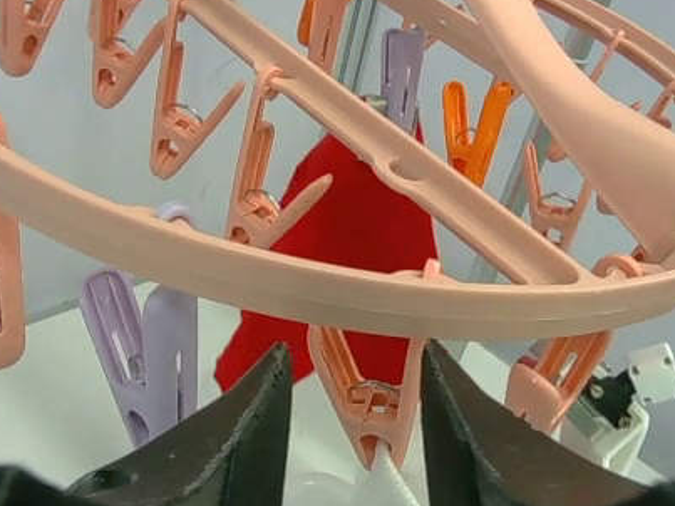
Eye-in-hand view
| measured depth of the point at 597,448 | 27.8 cm |
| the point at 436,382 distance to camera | 12.0 cm |
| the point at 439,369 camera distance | 12.6 cm |
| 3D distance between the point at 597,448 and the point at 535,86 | 16.4 cm |
